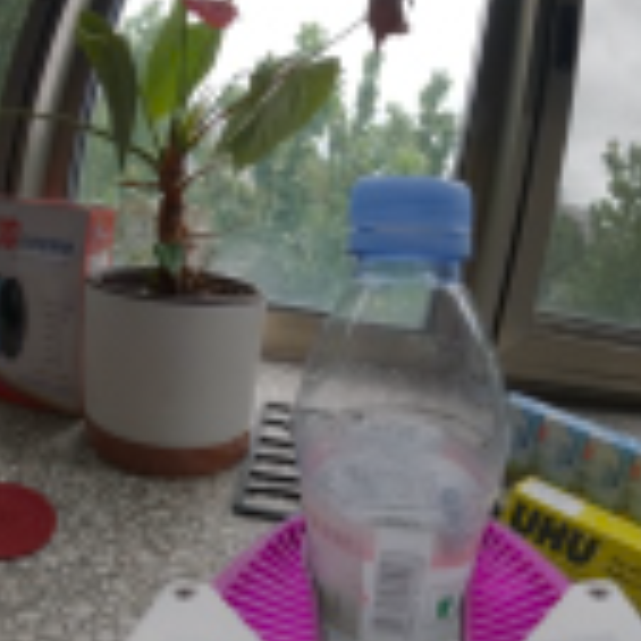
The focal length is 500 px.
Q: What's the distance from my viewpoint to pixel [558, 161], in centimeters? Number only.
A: 64.8
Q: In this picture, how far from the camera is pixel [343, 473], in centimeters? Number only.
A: 9.2
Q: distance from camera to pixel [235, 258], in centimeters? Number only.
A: 78.2
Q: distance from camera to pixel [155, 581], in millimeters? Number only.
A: 267
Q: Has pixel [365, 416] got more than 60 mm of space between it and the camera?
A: yes
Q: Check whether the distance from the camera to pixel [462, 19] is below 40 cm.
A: no
